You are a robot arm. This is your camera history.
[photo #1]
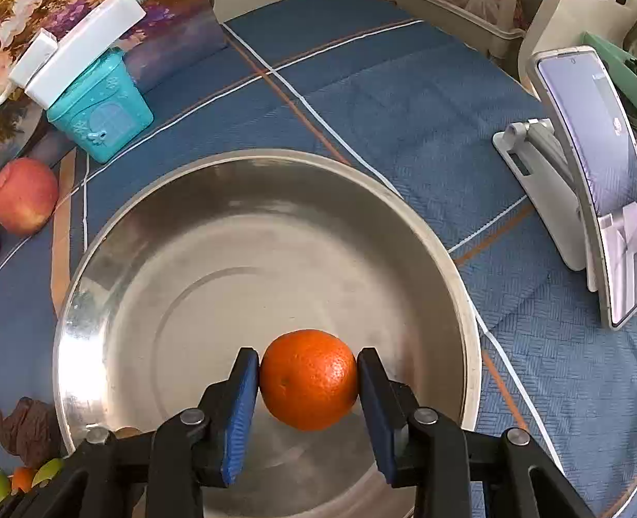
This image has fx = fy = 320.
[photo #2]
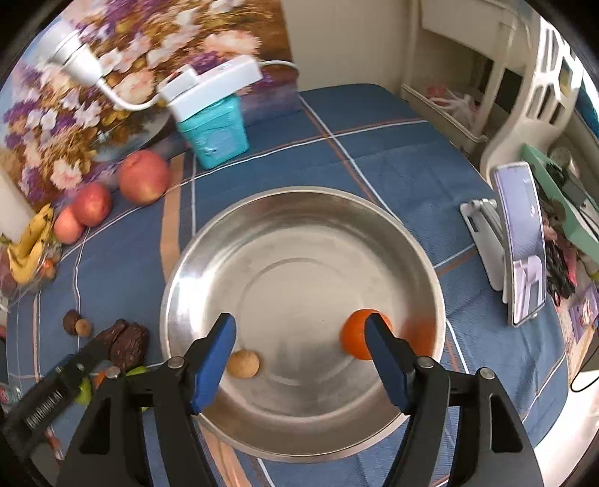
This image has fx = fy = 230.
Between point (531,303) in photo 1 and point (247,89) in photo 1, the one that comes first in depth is point (531,303) in photo 1.
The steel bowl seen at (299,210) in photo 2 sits 8.6 in from the camera.
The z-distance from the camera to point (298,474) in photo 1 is 5.3 in.
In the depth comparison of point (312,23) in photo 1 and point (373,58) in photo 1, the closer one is point (373,58) in photo 1.
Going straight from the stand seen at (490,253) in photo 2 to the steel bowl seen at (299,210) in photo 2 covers 8.6 in.
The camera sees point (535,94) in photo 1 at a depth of 8.5 in.
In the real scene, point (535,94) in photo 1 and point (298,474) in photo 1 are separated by 13.7 in, point to point.
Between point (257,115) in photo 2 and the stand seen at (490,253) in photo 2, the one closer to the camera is the stand seen at (490,253) in photo 2.
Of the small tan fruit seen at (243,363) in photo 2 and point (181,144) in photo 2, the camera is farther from point (181,144) in photo 2.
